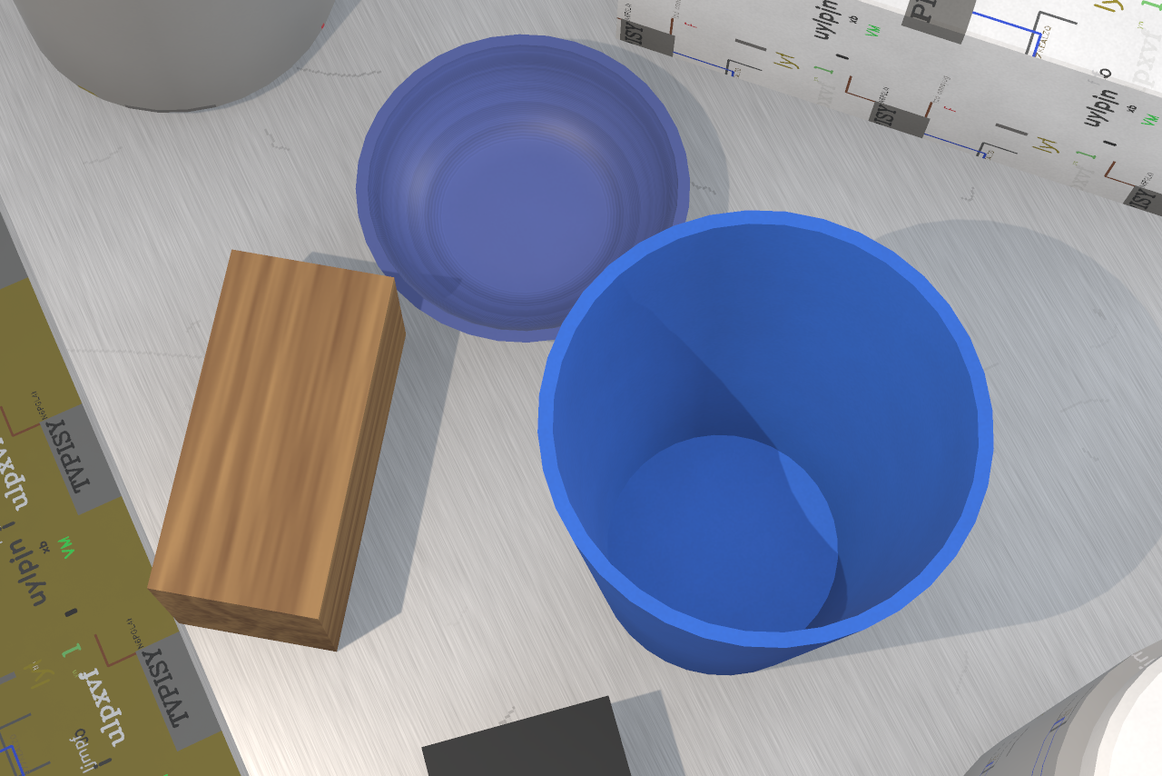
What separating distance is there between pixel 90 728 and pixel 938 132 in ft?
3.050

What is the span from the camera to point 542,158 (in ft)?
1.736

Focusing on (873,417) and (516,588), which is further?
(516,588)

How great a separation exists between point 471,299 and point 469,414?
1.16 inches

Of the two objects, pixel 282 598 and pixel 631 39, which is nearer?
pixel 282 598

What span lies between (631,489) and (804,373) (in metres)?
0.061

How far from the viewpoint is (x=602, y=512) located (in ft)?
1.588

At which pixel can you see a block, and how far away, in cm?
[280,452], 46.5 cm

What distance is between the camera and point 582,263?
0.520m

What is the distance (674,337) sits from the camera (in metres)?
0.450

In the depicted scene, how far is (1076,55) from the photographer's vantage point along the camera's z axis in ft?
1.568

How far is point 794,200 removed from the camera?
1.741ft

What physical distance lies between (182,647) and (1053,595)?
919 mm

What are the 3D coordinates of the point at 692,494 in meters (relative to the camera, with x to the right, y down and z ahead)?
(0.028, 0.027, 0.502)

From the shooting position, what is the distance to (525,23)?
54.6 centimetres

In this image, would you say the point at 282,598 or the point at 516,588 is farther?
the point at 516,588

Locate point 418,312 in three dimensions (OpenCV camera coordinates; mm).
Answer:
(-42, -20, 520)

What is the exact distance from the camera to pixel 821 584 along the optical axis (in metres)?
0.495
